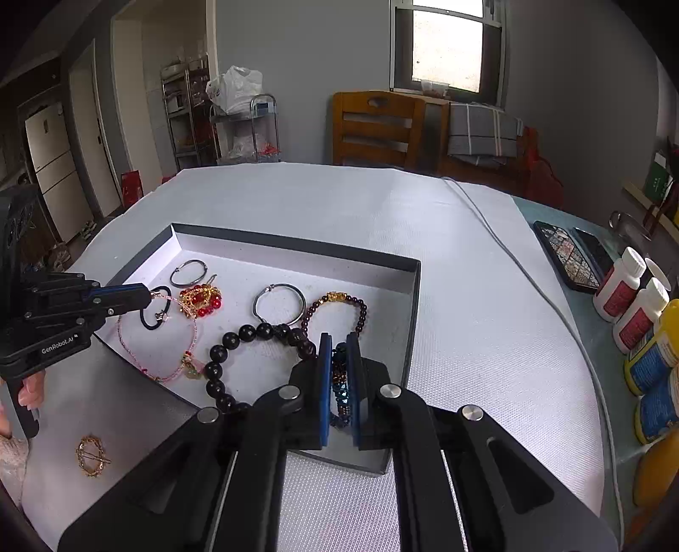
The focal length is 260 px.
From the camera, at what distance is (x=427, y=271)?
267 mm

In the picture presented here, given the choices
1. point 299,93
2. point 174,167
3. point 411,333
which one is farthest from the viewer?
point 174,167

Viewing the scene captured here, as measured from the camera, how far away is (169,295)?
0.779 feet

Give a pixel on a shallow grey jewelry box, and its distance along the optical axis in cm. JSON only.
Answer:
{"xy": [297, 245], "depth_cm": 24.3}

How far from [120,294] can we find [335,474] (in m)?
0.196

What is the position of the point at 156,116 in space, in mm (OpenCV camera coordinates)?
(-1654, -1492, 1623)

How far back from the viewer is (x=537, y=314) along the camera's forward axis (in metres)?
0.215

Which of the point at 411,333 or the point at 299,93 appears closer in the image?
the point at 411,333

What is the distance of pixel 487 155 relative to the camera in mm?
828

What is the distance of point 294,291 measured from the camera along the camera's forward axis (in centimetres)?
24.3

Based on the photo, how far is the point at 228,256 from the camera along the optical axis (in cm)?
27.9

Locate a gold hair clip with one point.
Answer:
[90, 455]

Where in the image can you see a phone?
(569, 255)

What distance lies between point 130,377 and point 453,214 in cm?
44.8

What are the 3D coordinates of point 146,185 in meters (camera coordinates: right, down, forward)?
(-1.717, -0.844, 1.789)

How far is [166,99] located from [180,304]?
2.606 metres

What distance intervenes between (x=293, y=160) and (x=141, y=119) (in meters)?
1.688

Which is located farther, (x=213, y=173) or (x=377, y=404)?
(x=213, y=173)

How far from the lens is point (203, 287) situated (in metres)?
0.232

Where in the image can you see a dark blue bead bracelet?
(340, 382)

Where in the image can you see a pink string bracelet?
(170, 374)

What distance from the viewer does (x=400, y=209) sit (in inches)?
14.34
